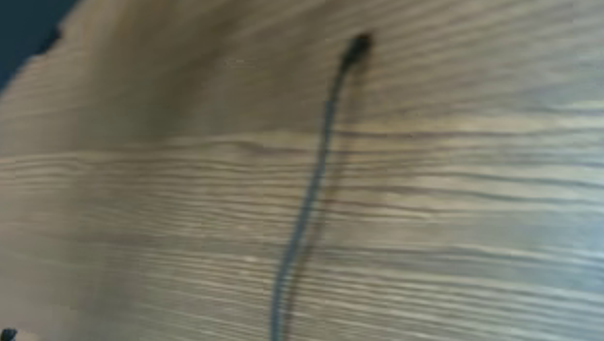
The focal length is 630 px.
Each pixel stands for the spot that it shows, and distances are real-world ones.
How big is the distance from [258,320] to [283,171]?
3.77 inches

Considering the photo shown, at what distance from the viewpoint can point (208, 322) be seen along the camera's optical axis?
43.3 cm

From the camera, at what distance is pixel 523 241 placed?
305 mm

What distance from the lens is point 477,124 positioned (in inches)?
12.88

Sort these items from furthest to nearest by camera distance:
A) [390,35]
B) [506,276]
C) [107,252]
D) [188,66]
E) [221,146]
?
[107,252]
[188,66]
[221,146]
[390,35]
[506,276]

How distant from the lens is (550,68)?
306mm

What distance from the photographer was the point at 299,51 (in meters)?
0.411

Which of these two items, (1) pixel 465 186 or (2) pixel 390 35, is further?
(2) pixel 390 35

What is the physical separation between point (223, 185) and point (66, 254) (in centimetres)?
19.5

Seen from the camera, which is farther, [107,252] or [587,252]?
[107,252]

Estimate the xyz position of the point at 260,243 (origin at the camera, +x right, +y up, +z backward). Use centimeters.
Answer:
(-2.7, -4.6, -41.2)

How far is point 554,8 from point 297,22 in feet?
0.558

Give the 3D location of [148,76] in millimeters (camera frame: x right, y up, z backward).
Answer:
(-124, 77, -511)

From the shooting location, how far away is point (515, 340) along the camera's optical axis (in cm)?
30.2

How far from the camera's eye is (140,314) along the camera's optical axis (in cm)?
48.0

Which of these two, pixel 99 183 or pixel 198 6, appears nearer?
pixel 198 6

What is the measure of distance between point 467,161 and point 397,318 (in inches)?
3.65

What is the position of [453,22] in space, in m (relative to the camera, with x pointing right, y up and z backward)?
(0.084, 0.082, -0.342)

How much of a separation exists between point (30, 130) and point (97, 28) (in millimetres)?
132

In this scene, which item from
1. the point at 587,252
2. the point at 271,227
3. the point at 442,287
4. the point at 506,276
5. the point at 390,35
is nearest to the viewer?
the point at 587,252

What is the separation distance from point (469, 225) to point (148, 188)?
266mm

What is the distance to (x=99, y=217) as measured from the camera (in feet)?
1.734

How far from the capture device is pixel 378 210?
14.15 inches
